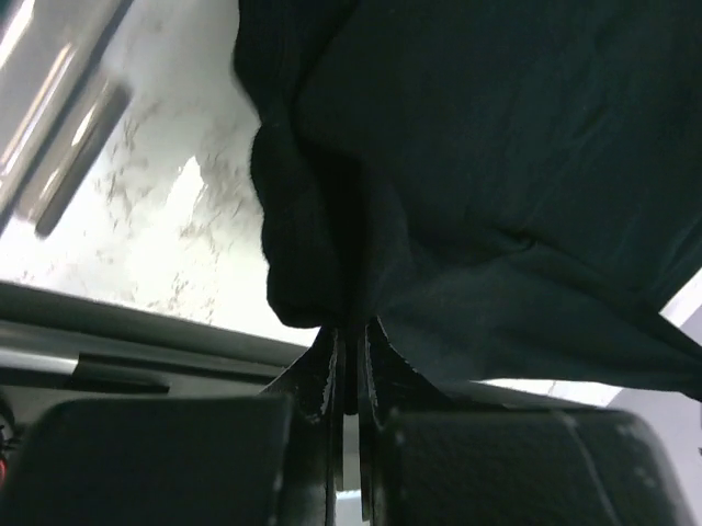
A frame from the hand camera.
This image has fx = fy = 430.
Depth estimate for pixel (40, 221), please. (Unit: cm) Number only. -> 17.0
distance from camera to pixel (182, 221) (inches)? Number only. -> 7.8
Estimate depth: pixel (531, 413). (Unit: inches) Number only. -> 1.3
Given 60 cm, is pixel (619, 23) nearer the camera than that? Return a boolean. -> true
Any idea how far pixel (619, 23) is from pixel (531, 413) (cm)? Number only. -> 31.8
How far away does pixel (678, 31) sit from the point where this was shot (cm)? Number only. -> 29.1
